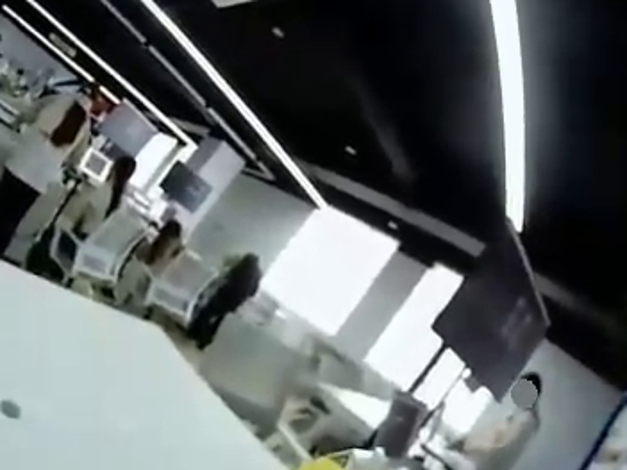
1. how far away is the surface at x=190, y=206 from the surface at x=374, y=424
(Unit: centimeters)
About 277.1 cm apart.
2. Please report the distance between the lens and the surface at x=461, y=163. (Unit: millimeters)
It's roughly 3253 mm from the lens.
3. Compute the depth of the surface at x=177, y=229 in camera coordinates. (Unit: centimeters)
Approximately 335.1 cm.
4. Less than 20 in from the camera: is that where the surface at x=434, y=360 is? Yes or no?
No
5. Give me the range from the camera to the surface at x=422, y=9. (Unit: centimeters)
Depth: 207.8 cm.
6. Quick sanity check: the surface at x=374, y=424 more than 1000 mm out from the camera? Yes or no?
Yes
